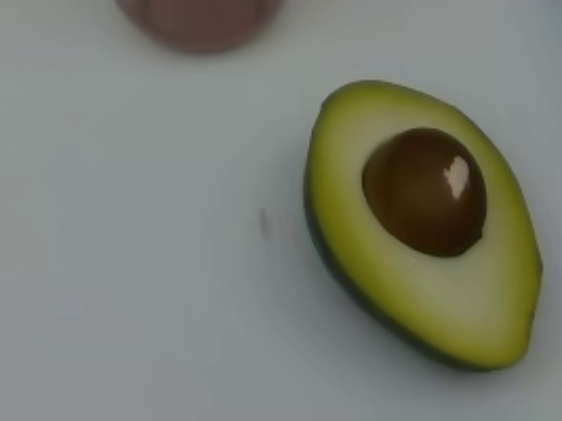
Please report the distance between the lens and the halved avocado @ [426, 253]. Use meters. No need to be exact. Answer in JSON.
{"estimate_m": 0.35}
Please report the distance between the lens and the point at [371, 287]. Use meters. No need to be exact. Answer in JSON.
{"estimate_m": 0.35}
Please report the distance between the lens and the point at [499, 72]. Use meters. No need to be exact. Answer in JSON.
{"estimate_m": 0.42}
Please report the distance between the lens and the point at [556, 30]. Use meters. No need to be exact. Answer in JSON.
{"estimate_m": 0.43}
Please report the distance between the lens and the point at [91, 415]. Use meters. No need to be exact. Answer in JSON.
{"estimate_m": 0.36}
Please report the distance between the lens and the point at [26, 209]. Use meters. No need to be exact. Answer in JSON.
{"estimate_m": 0.39}
